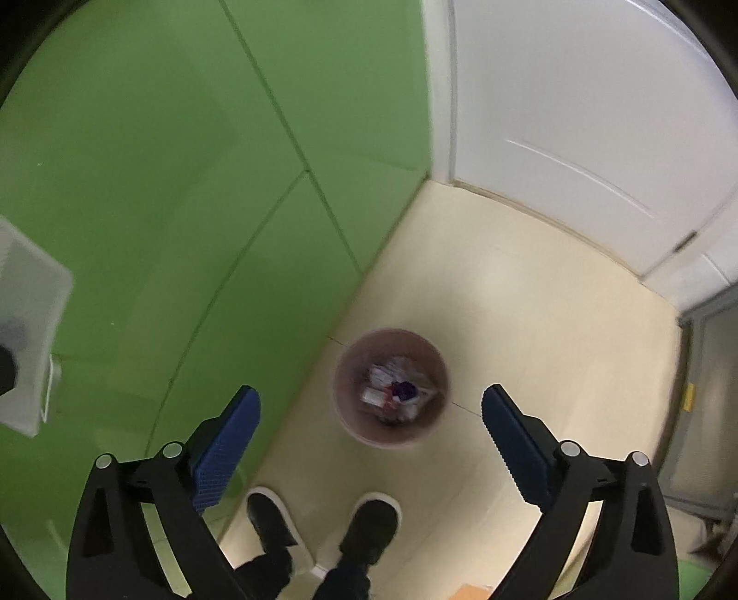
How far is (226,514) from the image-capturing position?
553mm

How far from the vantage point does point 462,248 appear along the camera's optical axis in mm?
720

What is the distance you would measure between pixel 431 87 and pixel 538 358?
701mm

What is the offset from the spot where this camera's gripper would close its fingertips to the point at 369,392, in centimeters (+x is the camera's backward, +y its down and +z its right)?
(-46.6, 13.4, -0.4)

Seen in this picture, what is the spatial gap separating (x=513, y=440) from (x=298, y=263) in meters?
0.401

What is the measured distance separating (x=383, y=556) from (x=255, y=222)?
771 mm

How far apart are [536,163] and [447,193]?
0.298 metres

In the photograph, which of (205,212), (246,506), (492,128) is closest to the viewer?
(205,212)

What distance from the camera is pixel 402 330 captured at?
0.488m

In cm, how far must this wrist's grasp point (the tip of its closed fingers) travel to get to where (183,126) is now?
25.5

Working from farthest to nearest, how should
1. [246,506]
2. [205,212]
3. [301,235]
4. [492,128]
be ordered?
[246,506], [492,128], [301,235], [205,212]

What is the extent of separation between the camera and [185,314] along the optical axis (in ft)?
0.885

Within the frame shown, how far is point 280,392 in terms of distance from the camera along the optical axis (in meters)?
0.570

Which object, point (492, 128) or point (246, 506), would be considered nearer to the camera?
point (492, 128)

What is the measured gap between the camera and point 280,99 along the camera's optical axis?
233 millimetres

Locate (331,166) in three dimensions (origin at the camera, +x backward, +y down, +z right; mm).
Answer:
(-378, -218, -59)

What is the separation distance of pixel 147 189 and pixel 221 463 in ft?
0.739

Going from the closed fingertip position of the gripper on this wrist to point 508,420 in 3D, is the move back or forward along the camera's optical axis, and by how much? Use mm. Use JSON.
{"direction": "back", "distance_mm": 39}

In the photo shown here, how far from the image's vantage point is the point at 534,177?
595mm

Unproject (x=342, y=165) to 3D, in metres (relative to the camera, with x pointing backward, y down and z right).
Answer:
(-0.400, -0.231, -0.045)

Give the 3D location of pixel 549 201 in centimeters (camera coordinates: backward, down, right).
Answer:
(-63.1, -31.2, 49.6)

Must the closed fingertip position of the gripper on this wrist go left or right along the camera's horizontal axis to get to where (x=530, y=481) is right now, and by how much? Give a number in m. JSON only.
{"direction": "right", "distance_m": 0.051}

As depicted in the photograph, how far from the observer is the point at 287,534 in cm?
53.2

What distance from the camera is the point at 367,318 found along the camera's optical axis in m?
0.701

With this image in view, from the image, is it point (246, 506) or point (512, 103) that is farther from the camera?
point (246, 506)

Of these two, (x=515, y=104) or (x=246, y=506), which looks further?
(x=246, y=506)

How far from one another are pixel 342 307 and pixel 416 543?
62.4cm
